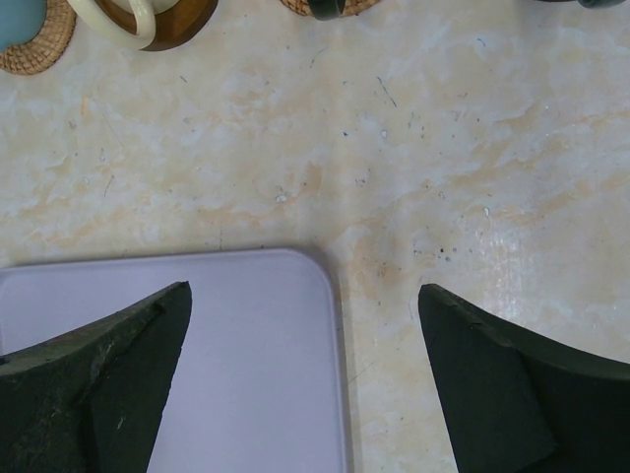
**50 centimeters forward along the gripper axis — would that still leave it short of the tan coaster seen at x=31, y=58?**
No.

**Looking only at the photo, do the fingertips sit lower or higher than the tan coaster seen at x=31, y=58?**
Lower.

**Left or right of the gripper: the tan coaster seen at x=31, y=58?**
left

